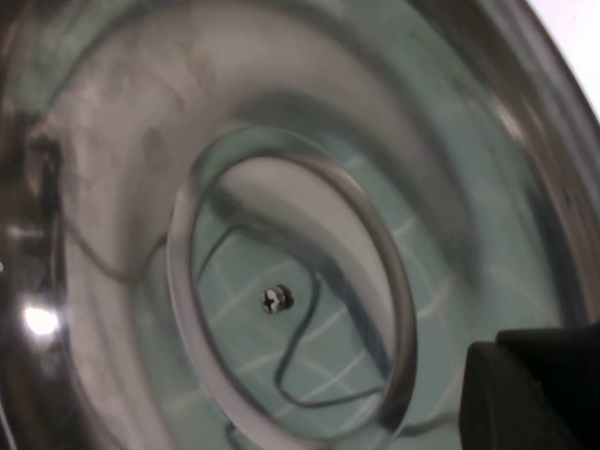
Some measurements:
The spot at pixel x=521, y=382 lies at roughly 0.092 metres from the camera.
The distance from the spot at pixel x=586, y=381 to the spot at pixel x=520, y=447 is 0.029 metres.
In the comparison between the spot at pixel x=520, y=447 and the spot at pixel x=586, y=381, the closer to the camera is the spot at pixel x=520, y=447.
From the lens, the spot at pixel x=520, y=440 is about 0.078 metres away.
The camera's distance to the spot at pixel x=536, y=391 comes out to 0.091 metres.
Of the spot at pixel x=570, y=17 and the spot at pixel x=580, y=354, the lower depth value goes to the spot at pixel x=580, y=354.
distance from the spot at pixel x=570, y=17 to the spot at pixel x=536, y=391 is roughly 0.422 metres
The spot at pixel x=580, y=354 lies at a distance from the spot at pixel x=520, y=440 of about 0.032 metres.
